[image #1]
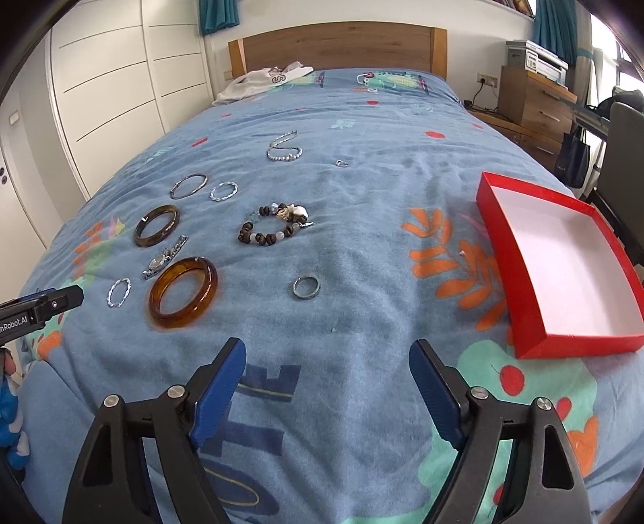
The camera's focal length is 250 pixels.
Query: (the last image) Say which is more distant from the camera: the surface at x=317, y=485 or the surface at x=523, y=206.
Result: The surface at x=523, y=206.
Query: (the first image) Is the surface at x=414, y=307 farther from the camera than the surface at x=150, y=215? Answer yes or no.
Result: No.
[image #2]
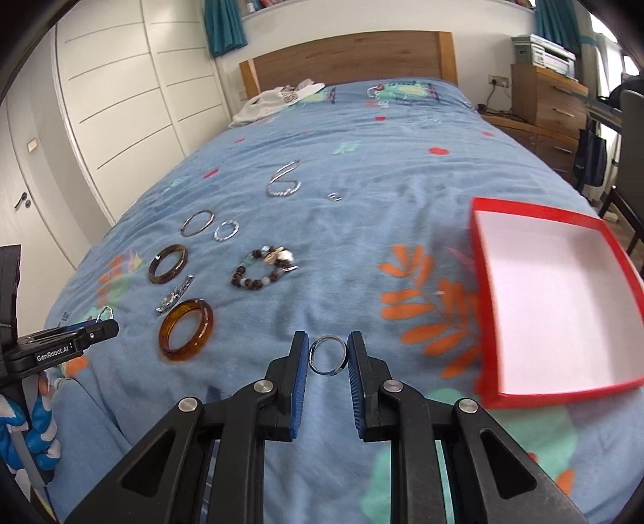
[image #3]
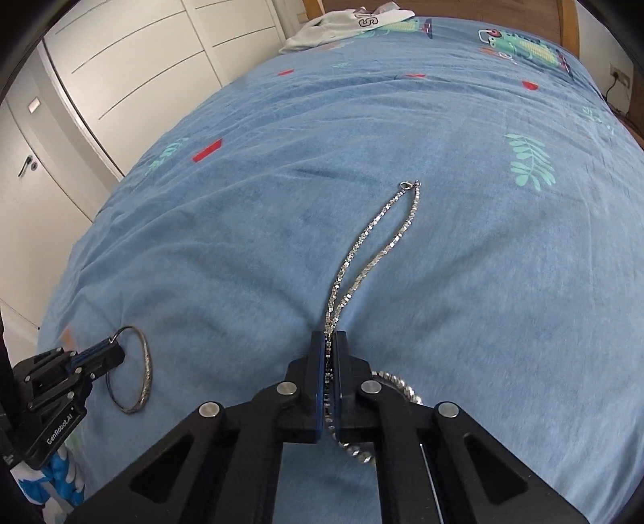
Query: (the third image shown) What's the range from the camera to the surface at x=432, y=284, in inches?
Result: ~4.4 inches.
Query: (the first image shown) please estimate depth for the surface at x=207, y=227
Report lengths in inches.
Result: ~10.1 inches.
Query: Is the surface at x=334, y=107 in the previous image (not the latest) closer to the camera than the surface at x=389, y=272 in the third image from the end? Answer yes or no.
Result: No.
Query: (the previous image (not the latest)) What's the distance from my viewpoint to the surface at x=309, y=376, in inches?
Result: ~6.9 inches.
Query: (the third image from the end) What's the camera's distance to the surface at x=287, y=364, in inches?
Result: ~6.0 inches.
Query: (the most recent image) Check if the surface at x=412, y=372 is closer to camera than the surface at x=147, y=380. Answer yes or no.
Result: Yes.
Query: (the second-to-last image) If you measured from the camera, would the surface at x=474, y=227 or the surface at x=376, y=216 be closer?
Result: The surface at x=474, y=227.
